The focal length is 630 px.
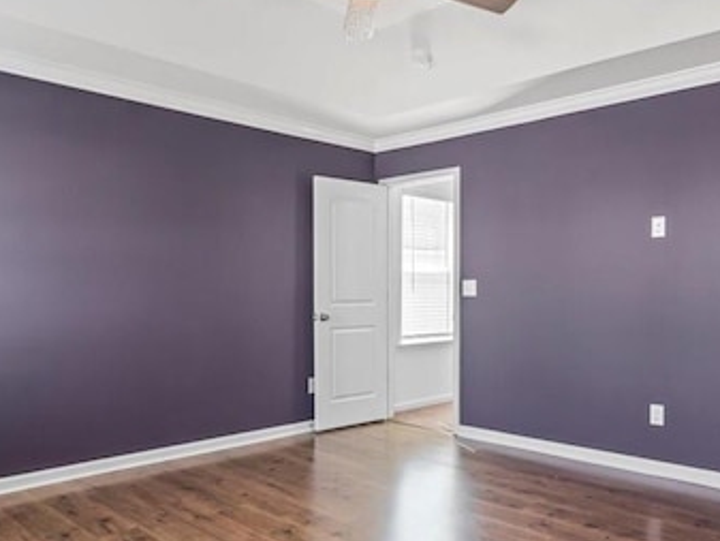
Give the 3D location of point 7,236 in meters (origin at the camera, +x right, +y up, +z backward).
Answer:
(-2.05, 0.19, -3.72)

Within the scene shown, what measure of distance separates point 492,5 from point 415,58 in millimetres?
1310

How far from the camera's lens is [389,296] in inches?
225

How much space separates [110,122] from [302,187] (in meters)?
1.59

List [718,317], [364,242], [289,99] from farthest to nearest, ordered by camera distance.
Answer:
[364,242]
[289,99]
[718,317]

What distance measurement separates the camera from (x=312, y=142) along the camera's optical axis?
535 centimetres

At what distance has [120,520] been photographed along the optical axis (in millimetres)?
3223

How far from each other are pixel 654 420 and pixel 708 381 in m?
0.42

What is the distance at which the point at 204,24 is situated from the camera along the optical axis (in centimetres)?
338

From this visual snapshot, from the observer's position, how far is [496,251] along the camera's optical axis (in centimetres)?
490

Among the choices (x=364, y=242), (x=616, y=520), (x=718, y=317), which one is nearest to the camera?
(x=616, y=520)

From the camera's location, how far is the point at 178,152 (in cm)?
452

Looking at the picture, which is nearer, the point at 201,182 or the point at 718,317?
the point at 718,317

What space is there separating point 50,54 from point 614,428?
13.9ft

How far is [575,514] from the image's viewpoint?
3.28 metres

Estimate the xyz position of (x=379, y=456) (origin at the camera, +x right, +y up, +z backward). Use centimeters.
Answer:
(14, -133, -443)

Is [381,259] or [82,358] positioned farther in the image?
[381,259]

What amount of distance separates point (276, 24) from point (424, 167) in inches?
90.2

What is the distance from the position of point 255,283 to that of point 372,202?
1.34 metres

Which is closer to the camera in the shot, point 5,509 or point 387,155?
point 5,509

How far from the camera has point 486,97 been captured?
4427 mm

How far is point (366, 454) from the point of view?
4.50m

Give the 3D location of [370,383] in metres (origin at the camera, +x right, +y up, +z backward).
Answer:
(0.10, -1.00, -5.52)
